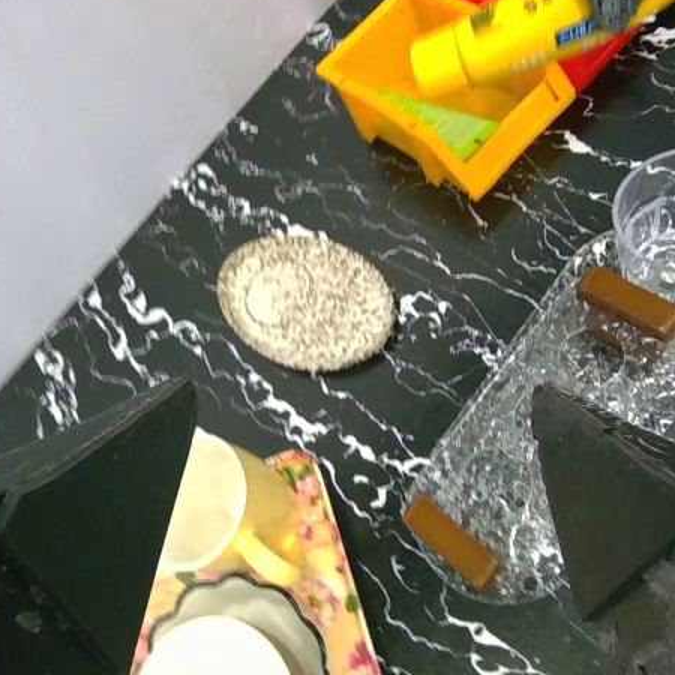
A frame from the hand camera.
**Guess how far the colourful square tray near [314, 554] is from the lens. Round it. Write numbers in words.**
forty-two centimetres

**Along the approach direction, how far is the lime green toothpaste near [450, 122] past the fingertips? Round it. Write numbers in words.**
thirty-five centimetres

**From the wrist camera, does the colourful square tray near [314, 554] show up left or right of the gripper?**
left

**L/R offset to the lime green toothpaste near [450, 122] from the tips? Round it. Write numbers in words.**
seven centimetres to the right

